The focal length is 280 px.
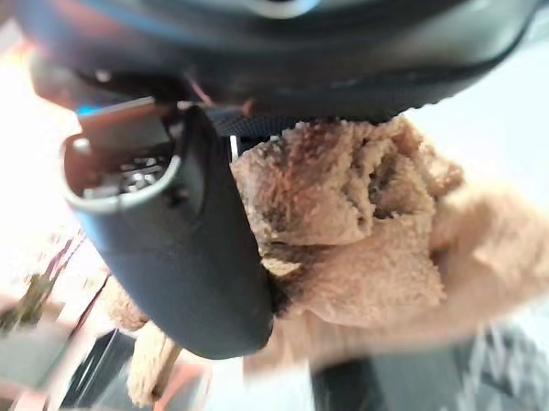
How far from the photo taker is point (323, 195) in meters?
0.074

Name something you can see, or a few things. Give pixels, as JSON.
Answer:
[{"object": "tan cloth", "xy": [363, 232]}]

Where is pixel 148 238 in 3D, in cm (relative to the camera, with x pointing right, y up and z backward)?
(-2.5, -0.7, -5.4)

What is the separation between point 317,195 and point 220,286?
0.034 metres

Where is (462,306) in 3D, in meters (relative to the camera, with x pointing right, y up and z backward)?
(0.060, -0.032, -0.089)

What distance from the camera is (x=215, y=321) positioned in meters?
0.072

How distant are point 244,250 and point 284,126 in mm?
35

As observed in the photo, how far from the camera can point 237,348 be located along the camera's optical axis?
80 millimetres

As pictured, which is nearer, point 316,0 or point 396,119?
point 316,0

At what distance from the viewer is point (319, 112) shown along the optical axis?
0.062 metres

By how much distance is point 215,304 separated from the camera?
2.73 inches

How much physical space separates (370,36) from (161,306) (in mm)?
70

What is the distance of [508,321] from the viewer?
8.7 cm

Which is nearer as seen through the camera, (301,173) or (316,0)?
(316,0)

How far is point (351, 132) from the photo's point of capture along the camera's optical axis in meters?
0.073

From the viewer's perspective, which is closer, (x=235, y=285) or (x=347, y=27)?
(x=347, y=27)

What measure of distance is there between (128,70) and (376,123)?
58 millimetres

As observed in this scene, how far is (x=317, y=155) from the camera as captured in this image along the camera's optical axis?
7.4 centimetres
